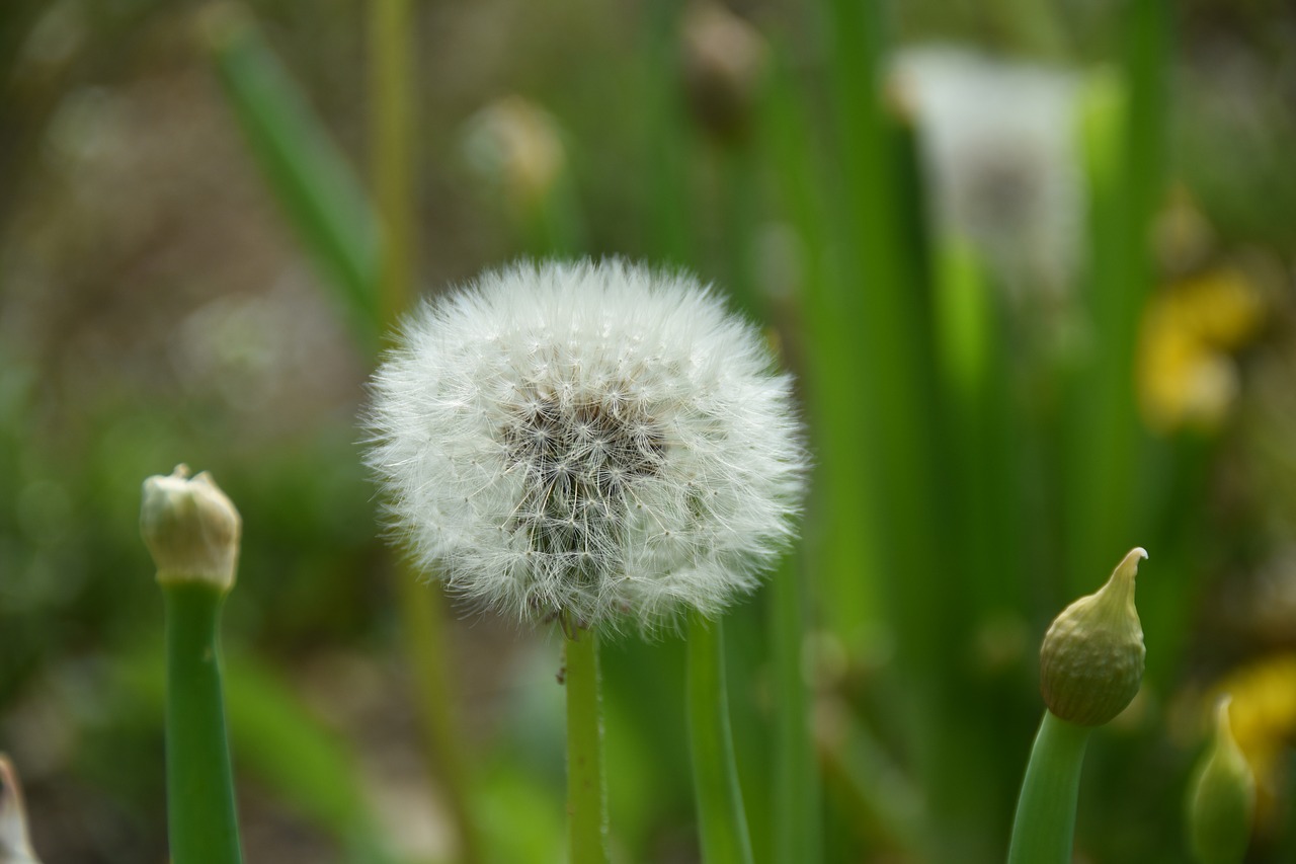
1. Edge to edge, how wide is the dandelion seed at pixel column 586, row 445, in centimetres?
Looks like 4.8 cm.
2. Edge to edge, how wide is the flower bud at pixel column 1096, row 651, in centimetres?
Looks like 1.0 cm.
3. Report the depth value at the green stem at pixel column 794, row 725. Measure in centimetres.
Depth: 25.2 cm.
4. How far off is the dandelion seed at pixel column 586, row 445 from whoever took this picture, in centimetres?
Its depth is about 19.8 cm.
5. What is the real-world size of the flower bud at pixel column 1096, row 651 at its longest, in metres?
Somewhere around 0.018 m.
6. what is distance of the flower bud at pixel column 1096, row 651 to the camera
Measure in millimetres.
The flower bud at pixel column 1096, row 651 sits about 179 mm away.
